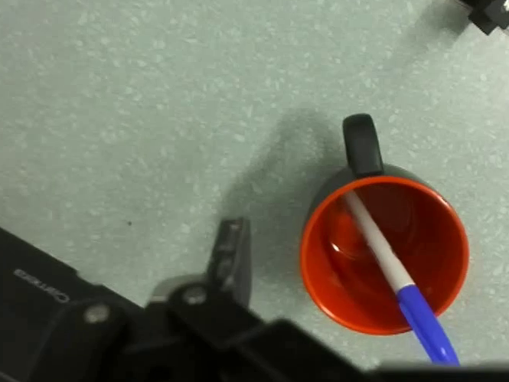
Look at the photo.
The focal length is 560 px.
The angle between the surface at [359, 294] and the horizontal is 85°.
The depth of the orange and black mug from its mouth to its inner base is 3.2 inches.
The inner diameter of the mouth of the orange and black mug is 3.3 inches.
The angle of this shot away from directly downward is 15°.
